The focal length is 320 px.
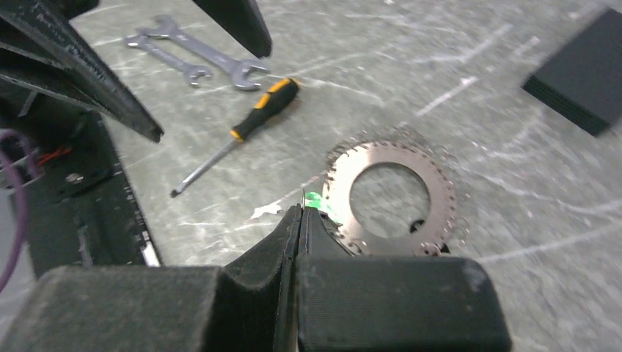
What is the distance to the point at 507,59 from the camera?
41.1cm

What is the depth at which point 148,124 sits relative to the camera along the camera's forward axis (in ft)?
0.443

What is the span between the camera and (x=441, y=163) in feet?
1.171

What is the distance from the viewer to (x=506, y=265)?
0.307 metres

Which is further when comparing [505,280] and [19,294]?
[19,294]

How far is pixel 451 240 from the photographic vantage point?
32.1 centimetres

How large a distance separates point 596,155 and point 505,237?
150 mm

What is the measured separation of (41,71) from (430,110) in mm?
361

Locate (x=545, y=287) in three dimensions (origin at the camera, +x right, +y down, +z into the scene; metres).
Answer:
(0.216, 0.107, 0.297)

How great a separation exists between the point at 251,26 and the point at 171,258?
26.6 centimetres

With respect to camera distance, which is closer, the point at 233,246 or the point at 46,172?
the point at 233,246

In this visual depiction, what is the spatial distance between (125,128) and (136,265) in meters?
0.183

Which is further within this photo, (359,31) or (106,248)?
(359,31)

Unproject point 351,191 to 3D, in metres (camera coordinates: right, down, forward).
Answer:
(0.039, 0.018, 0.352)

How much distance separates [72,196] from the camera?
14.39 inches

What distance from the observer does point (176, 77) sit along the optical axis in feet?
1.444

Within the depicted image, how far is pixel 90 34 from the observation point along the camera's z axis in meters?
0.493
